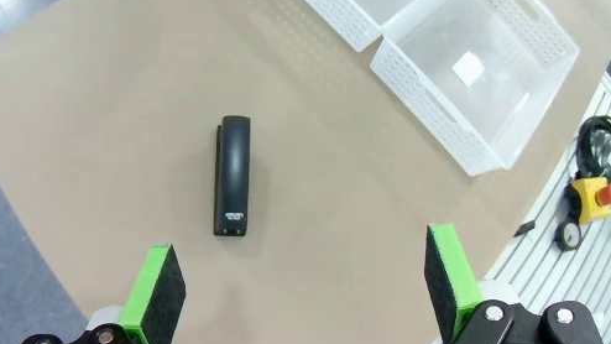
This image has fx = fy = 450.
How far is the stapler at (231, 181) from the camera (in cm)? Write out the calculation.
Real size ≈ 11.6 cm
Endpoints: (230, 236), (234, 116)
Size in the image = √((234 − 230)² + (236 − 116)²) = 120 px
Distance = focal length × real size / size in the image = 450 × 11.6 / 120 = 43.5 cm
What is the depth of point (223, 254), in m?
0.440
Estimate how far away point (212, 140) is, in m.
0.484
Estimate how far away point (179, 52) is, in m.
0.519
